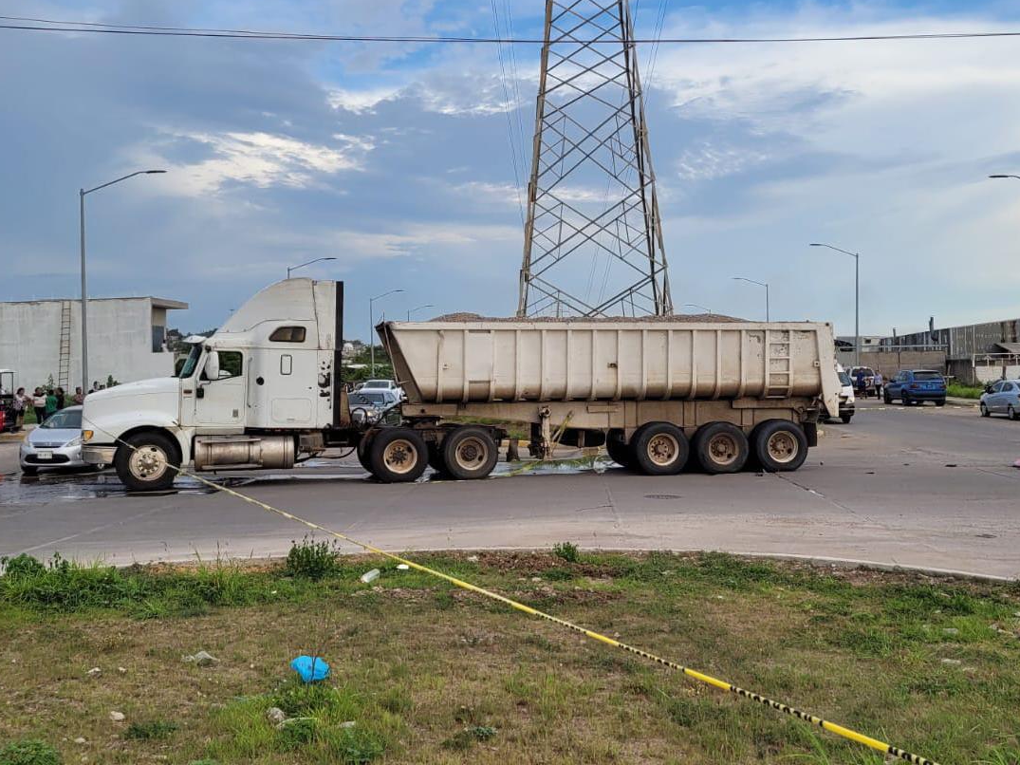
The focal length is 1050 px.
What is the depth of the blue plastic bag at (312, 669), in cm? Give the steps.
Edge pixels: (291, 668), (330, 668)
Actual size ≈ 21.6 cm
Apparent size = 330 − 291 = 39 px
Depth = focal length × actual size / apparent size = 1050 × 21.6 / 39 = 581.5 cm
